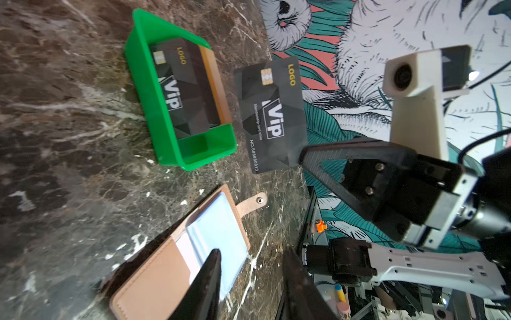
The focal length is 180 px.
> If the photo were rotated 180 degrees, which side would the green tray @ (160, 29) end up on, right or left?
right
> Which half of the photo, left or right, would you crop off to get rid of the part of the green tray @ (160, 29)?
left
